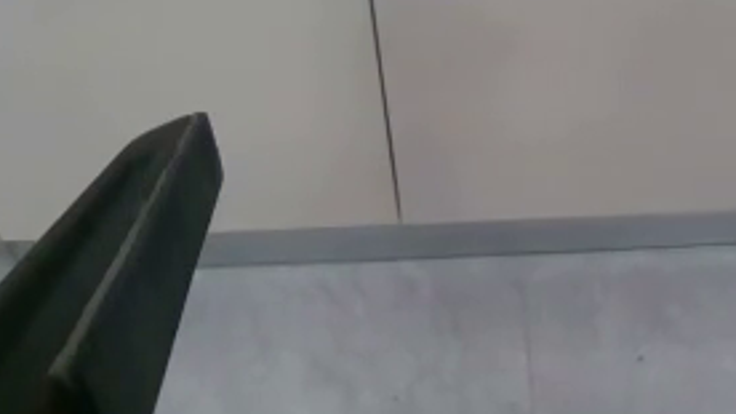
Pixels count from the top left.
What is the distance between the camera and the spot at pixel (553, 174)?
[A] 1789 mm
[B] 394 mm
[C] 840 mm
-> [C]
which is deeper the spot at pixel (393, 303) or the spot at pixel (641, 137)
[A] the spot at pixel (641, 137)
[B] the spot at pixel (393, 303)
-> [B]
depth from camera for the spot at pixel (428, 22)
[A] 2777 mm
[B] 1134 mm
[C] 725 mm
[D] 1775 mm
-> [C]
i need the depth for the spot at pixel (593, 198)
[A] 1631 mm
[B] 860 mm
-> [B]
